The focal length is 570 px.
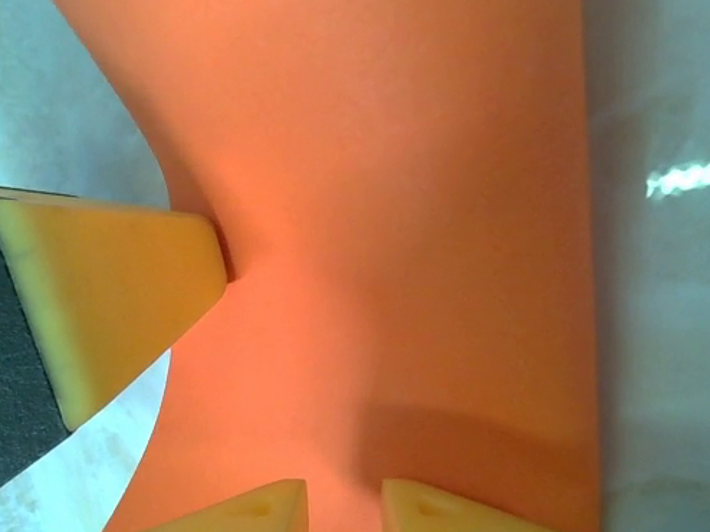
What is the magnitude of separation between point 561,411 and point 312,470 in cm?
5.3

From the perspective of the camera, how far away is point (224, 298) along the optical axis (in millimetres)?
116

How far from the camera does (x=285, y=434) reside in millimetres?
110

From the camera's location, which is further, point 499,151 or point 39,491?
point 39,491

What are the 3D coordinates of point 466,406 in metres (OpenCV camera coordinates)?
(0.016, 0.020, 0.080)

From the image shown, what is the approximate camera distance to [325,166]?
9.0 cm

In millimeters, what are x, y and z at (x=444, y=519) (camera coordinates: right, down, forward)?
(12, 34, 73)

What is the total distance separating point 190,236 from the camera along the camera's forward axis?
0.325ft

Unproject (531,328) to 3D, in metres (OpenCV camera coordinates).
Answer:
(0.022, 0.008, 0.071)

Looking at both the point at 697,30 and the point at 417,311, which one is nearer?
the point at 697,30

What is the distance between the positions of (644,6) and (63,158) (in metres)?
0.14

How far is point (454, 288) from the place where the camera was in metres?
0.08

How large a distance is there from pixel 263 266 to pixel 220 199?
0.65 inches

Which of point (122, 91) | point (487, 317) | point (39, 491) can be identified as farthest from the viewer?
point (39, 491)

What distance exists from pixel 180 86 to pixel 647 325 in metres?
0.09

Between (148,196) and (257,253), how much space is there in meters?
0.04

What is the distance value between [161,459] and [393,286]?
102 mm

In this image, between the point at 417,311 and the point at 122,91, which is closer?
the point at 417,311

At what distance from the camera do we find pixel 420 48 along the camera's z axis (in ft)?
0.24

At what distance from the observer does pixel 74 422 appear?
0.07 meters

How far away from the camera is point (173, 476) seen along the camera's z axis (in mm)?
149

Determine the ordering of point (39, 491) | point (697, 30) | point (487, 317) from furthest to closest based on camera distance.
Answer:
point (39, 491), point (487, 317), point (697, 30)

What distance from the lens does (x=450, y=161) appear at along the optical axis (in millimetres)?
75
